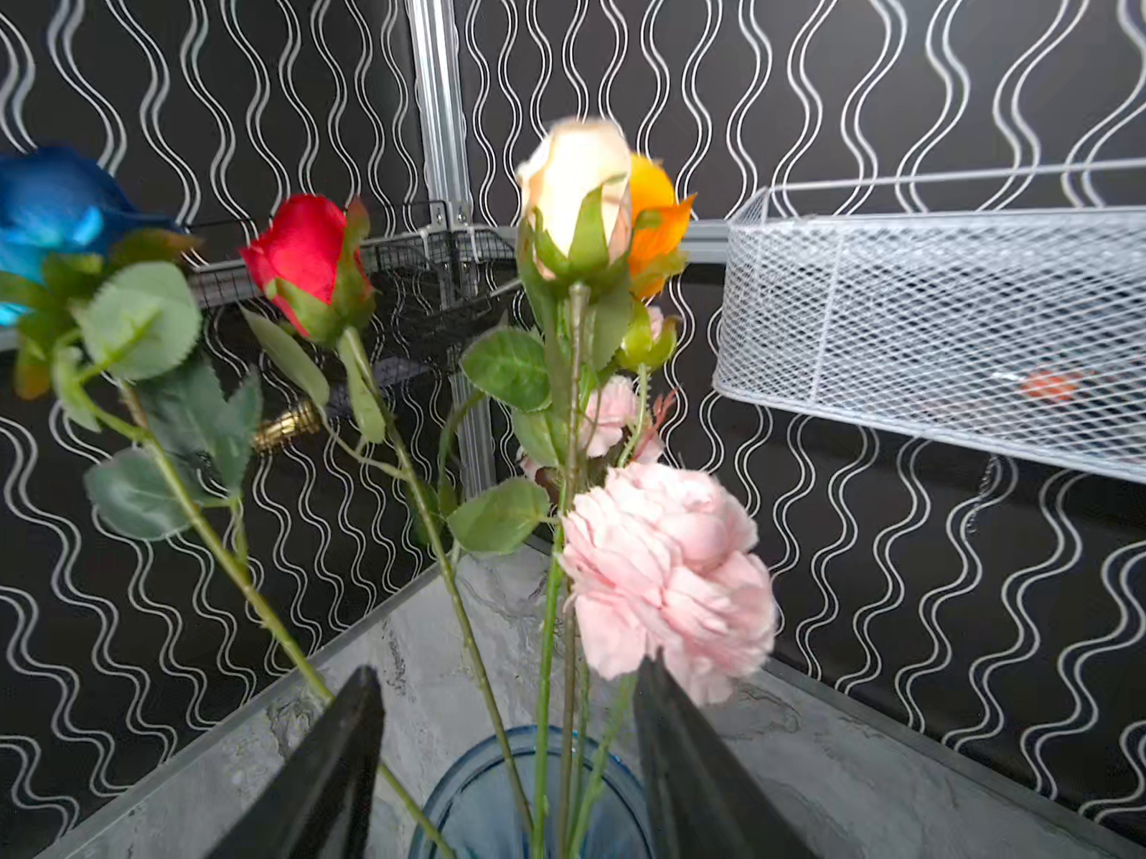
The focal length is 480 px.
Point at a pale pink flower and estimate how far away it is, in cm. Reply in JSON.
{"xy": [672, 588], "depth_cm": 14.4}
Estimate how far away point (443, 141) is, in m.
0.567
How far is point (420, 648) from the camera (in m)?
0.542
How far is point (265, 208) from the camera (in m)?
0.456
